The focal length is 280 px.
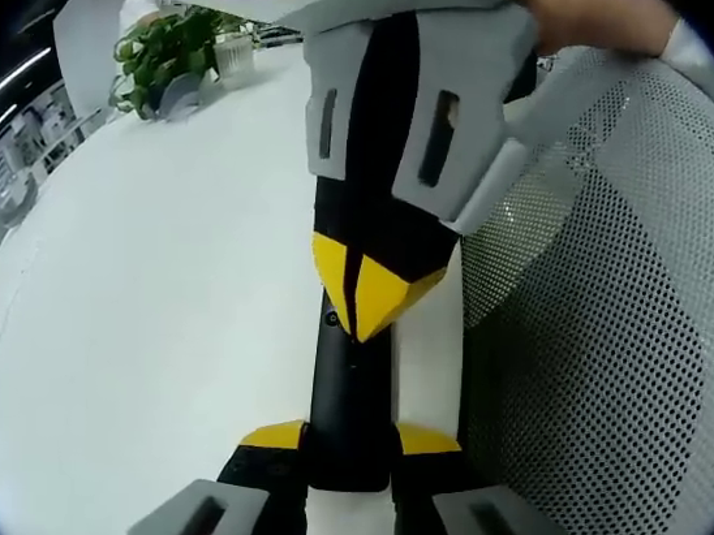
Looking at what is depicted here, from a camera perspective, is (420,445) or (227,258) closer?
(420,445)

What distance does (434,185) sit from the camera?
0.076m

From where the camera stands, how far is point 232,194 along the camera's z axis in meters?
0.229

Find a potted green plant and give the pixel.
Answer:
[167,55]

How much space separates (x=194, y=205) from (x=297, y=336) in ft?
0.560

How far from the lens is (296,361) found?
0.142 m

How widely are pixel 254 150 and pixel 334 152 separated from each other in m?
0.225

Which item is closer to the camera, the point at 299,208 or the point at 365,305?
the point at 365,305

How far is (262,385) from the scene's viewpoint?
0.435 feet

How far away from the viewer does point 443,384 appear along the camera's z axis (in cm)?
13.4

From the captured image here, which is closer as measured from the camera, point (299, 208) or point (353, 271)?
point (353, 271)

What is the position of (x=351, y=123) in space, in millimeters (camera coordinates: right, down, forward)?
(-2, -53, 91)

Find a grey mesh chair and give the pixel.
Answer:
(597, 344)

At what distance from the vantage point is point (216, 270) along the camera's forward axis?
17.8 centimetres

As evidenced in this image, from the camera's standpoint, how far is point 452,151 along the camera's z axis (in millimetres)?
66

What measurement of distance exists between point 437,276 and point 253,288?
0.121m

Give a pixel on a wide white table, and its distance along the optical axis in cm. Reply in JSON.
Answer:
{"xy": [143, 318], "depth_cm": 15.3}

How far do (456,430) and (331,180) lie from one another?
0.441 feet

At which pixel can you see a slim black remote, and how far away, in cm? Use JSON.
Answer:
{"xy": [351, 388], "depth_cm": 12.6}

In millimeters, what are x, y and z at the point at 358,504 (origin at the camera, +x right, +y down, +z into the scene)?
(2, 114, 96)

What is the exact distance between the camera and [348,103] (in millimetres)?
88
